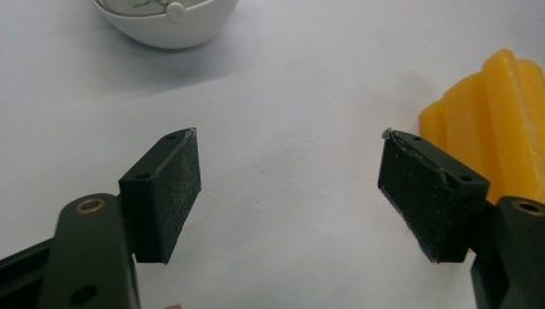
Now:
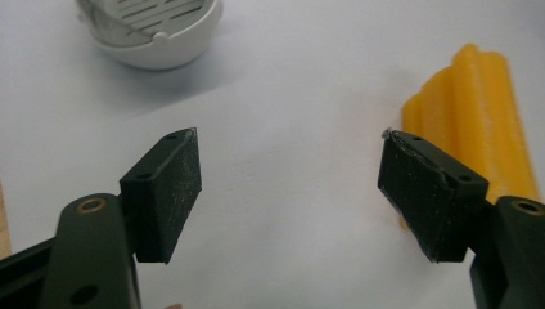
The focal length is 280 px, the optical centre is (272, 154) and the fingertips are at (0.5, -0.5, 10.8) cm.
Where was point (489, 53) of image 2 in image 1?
[523, 61]
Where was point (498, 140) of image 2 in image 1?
[543, 149]
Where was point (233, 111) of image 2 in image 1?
[243, 102]
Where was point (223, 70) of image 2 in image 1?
[234, 58]
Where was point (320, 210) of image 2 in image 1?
[333, 212]
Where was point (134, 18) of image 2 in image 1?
out of view
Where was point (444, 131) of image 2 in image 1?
[476, 138]
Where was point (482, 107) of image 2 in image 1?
[524, 113]
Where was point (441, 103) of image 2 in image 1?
[470, 110]
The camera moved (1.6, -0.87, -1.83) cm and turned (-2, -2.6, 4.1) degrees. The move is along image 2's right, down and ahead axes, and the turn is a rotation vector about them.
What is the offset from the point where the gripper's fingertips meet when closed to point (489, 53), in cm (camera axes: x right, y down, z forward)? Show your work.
Match in image 1: (523, 61)
Lens distortion: small
With the camera's turn undone = (523, 61) rotated by (2, 2.6, -4.1) degrees = (542, 26)
Shift in x = 542 - 489 = 53 px
Pixels from centre = 542 - 272 = 270 px
Depth = (focal length × move right - pixels from centre × move ahead) / shift = (280 × 1.6 - 270 × (-1.83)) / 53 = (448 - (-494.1)) / 53 = 942.1 / 53 = 17.8 cm
Right of the camera = (x - centre x) × depth / focal length = (489 - 272) × 17.8 / 280 = 13.8 cm
Down from the camera = (y - centre y) × depth / focal length = (53 - 154) × 17.8 / 280 = -6.4 cm
From the fingertips = (right, down, depth) - fingertips = (13.8, -6.4, 17.8) - (0.5, -0.5, 10.8) = (13.3, -5.9, 7.0) cm
Would the fingertips close on that exact spot? no
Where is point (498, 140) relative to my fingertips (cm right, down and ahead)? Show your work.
Match in image 1: (543, 149)
Lens distortion: small
With the camera's turn undone = (543, 149) rotated by (2, 2.6, -4.1) degrees = (568, 118)
Shift in x = 568 - 498 = 70 px
Pixels from centre = 568 - 272 = 296 px
Depth = (focal length × move right - pixels from centre × move ahead) / shift = (280 × 1.6 - 296 × (-1.83)) / 70 = (448 - (-541.68)) / 70 = 989.68 / 70 = 14.1 cm
Right of the camera = (x - centre x) × depth / focal length = (498 - 272) × 14.1 / 280 = 11.4 cm
Down from the camera = (y - centre y) × depth / focal length = (140 - 154) × 14.1 / 280 = -0.7 cm
From the fingertips = (right, down, depth) - fingertips = (11.4, -0.7, 14.1) - (0.5, -0.5, 10.8) = (10.9, -0.2, 3.3) cm
Would the fingertips close on that exact spot? no
